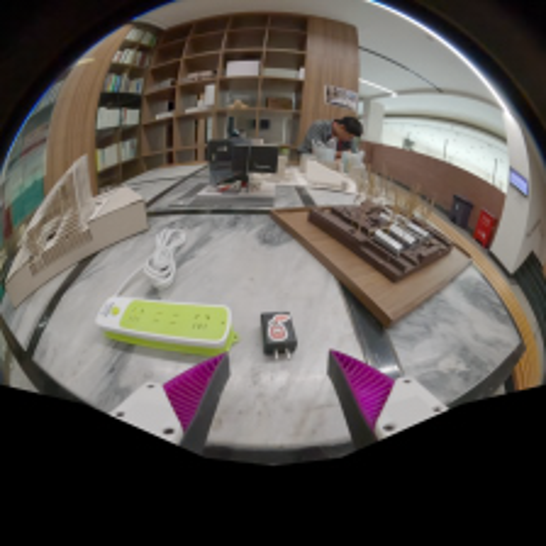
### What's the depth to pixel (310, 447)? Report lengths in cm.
~14.9 centimeters

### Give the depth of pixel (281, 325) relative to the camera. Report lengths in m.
~0.251 meters

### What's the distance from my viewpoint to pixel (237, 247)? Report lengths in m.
~0.441 meters

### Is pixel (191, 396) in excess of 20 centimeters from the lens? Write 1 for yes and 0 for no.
0

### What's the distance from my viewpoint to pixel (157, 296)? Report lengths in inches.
~12.1 inches

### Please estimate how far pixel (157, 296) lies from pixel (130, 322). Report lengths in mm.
~92 millimeters

